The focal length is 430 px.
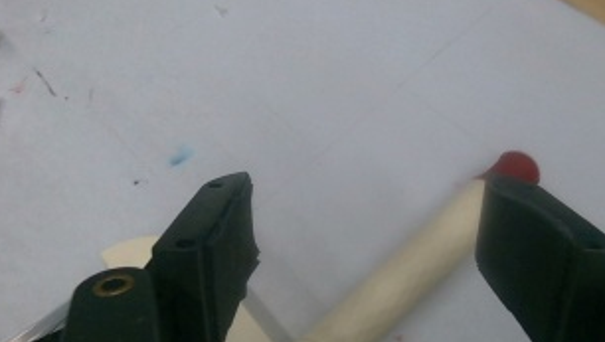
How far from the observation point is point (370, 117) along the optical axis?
23.1 centimetres

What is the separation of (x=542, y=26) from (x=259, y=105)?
7.79 inches

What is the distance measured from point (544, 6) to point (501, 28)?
45 millimetres

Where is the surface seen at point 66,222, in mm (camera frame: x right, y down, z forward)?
(-102, 23, 193)

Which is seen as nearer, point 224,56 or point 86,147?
point 86,147

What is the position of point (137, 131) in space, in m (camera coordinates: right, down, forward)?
(-0.081, -0.019, 0.219)

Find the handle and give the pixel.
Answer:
(398, 281)

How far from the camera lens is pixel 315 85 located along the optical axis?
24.2cm

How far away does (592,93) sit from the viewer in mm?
249

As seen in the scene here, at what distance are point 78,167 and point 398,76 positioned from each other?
0.17m

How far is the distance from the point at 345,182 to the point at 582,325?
145 mm

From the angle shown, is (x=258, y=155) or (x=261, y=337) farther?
(x=258, y=155)

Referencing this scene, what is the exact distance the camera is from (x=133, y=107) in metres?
0.23

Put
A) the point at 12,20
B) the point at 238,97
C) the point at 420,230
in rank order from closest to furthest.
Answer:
the point at 420,230, the point at 238,97, the point at 12,20

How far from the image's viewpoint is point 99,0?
0.27 m

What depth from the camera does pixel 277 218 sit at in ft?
0.65

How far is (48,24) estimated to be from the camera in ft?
0.84

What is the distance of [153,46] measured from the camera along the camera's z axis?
0.823ft
